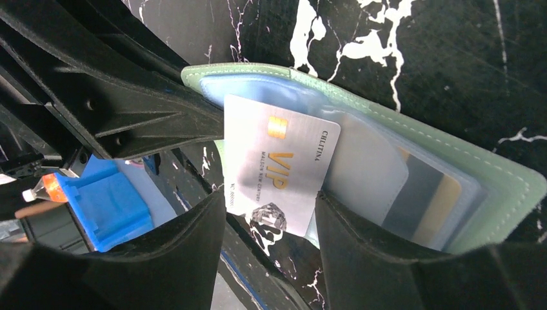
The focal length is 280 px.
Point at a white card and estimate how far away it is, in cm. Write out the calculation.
Location: (280, 141)
Opposite edges: (225, 153), (323, 180)
Apparent size = √((323 - 225)² + (180 - 153)²) = 102 px
Real size ≈ 5.4 cm
Depth = focal length × real size / apparent size = 280 × 5.4 / 102 = 14.8 cm
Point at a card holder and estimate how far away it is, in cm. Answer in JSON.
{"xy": [513, 184], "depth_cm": 8.6}
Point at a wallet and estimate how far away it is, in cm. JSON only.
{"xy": [447, 194], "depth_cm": 9.8}
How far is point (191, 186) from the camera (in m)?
0.330
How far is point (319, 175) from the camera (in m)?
0.140
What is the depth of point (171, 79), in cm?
14.7
